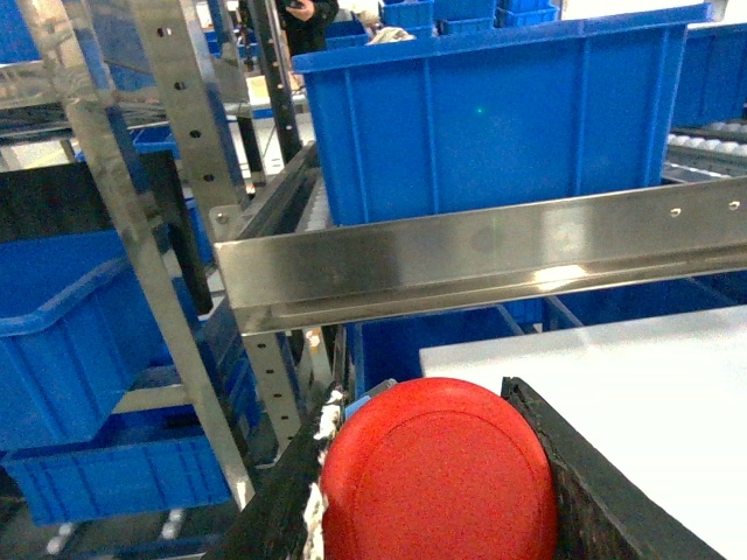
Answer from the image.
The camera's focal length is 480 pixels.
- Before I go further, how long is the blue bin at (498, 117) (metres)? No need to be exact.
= 0.33
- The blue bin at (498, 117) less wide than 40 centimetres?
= yes
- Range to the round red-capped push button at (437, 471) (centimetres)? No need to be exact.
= 7
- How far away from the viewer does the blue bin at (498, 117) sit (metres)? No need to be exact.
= 0.42
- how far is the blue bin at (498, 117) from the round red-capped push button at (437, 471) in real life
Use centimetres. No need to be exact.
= 40
